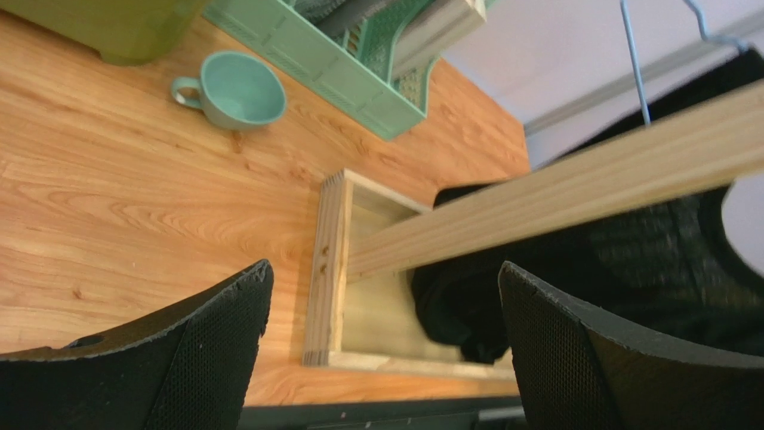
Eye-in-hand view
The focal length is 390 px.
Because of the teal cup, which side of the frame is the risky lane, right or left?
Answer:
left
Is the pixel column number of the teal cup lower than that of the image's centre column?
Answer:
yes
